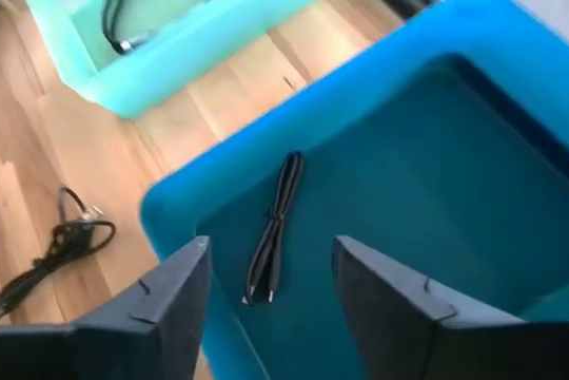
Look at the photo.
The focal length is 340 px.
**Question:** How far ahead of your fingertips is the blue bin at (x=431, y=131), counting only the way the gripper faces?
A. 68.7 cm
B. 15.5 cm
C. 145.0 cm
D. 32.6 cm
**Answer:** B

**Question:** Relative to where the hand is now, is the blue bin at (x=431, y=131) left or right?
A. right
B. left
**Answer:** A

